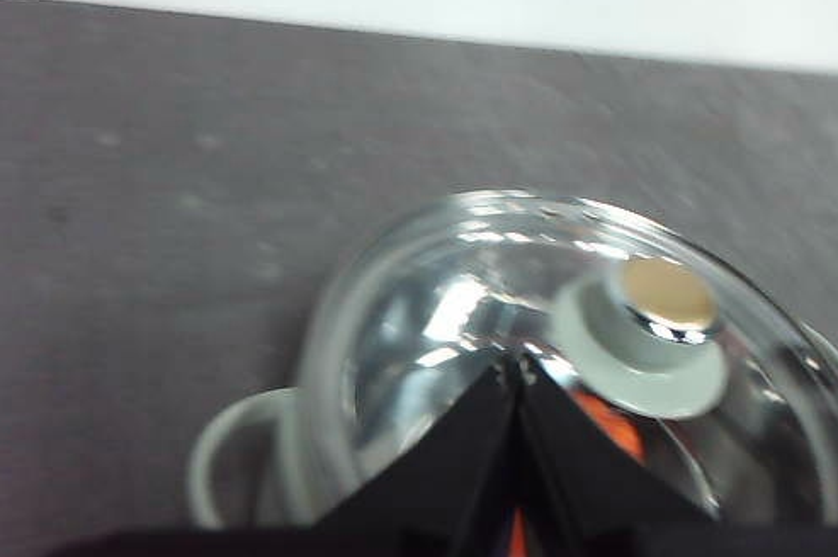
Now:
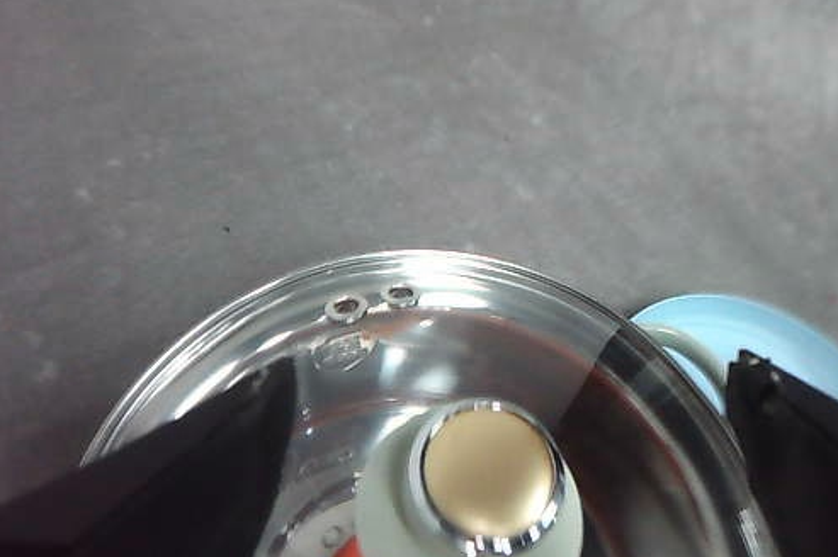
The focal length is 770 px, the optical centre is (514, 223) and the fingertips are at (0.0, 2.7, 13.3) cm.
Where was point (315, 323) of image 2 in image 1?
[526, 222]
